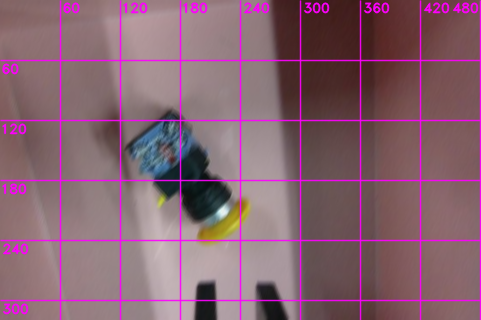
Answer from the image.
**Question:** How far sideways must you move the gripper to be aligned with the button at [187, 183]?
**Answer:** left 2.3 cm

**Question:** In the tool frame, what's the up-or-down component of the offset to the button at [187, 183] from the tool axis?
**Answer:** up 4.1 cm

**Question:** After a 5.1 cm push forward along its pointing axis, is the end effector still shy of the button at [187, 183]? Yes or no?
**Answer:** yes

